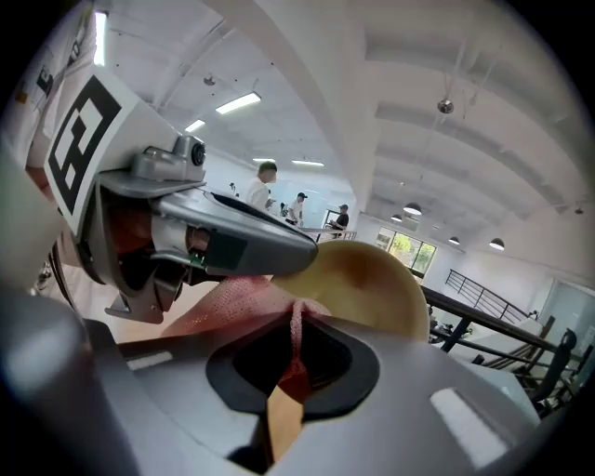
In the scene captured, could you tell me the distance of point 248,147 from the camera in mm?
5969

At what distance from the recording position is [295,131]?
13.167ft

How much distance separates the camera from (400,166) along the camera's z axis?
368.4 centimetres

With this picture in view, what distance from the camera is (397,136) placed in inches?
101.81

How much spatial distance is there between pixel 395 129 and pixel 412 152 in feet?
3.440

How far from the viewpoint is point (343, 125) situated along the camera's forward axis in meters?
1.352

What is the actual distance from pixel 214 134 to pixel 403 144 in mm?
6759

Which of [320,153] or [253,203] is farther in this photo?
[320,153]

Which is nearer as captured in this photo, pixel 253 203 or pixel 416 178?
pixel 253 203

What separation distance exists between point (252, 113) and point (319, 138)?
2.326 meters

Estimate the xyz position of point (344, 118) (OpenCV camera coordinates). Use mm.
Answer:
(574, -1477, 1307)

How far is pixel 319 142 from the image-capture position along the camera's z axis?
171.30 inches

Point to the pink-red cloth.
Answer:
(241, 300)

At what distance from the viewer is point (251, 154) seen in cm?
630.3

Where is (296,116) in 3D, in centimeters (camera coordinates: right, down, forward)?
(-0.8, -355.1, 318.9)

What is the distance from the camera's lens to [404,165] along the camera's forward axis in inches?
138.00

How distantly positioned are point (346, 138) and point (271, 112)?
10.344 feet

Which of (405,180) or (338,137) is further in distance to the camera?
(405,180)
